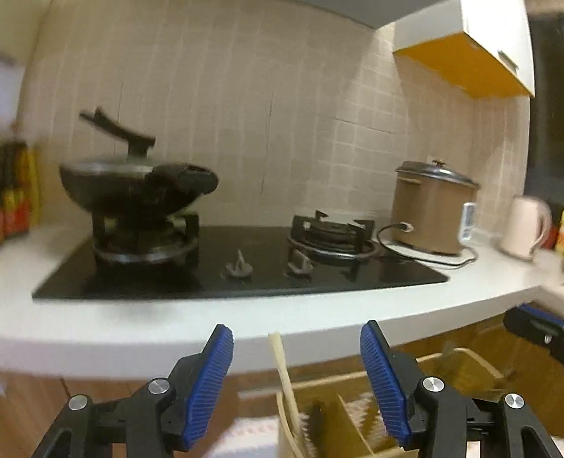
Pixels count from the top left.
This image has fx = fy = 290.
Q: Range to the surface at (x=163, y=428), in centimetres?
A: 6.0
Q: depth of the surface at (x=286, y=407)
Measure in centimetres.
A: 16.2
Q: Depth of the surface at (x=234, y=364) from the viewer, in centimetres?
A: 28.9
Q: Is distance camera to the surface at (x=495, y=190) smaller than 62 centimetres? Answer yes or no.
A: No.
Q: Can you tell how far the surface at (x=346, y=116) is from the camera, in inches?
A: 35.5
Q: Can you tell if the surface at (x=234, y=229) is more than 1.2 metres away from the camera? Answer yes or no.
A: No.
